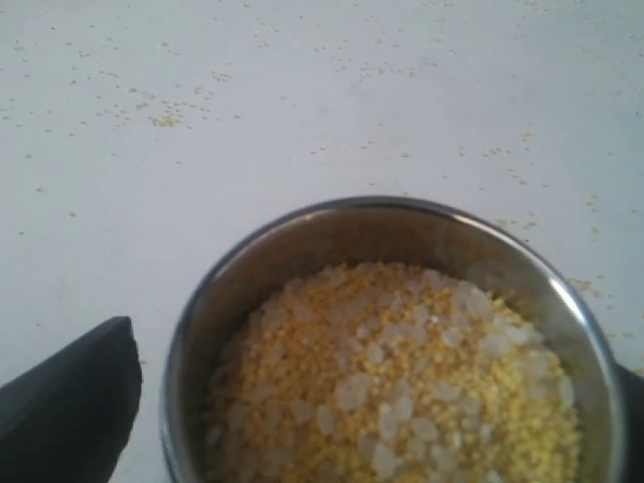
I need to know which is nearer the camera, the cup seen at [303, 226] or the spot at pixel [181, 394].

The closer one is the spot at pixel [181, 394].

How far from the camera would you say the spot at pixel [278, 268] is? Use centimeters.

Around 9.5 cm.

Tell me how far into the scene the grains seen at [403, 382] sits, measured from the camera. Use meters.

The camera is 0.082 m from the grains seen at [403, 382].

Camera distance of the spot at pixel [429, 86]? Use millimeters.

Estimated at 265 mm.

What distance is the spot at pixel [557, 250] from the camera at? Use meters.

The spot at pixel [557, 250] sits about 0.187 m away.

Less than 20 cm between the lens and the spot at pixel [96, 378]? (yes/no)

Yes.

